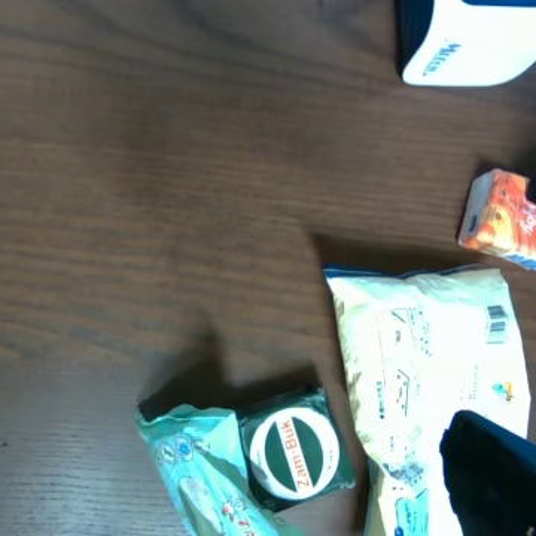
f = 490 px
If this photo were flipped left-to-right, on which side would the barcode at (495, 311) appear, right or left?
left
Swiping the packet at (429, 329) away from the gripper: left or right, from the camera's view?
right
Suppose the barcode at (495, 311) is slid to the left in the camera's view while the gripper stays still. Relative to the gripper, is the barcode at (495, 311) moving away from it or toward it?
toward it
